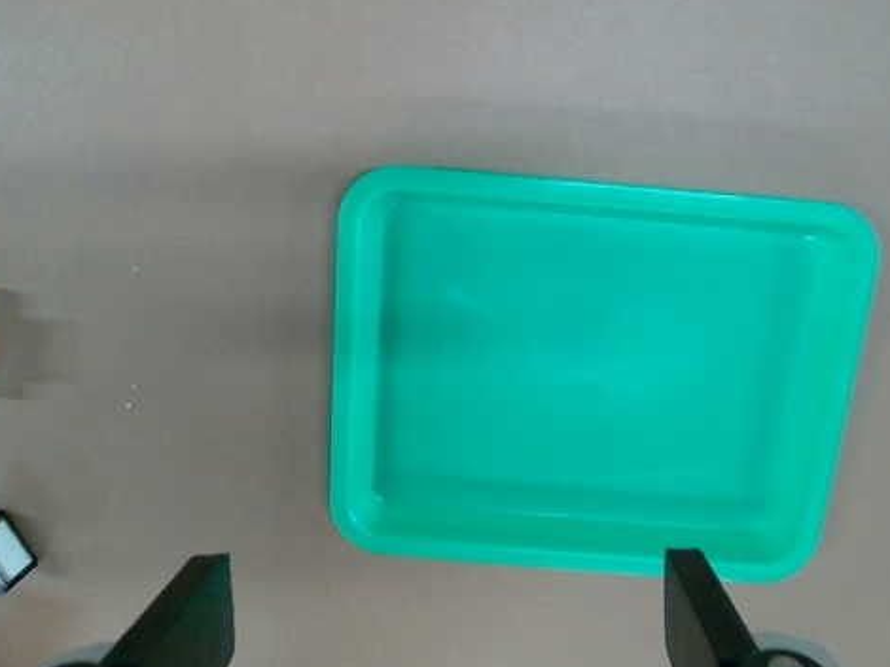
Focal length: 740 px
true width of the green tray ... 0.330 m
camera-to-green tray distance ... 0.495 m
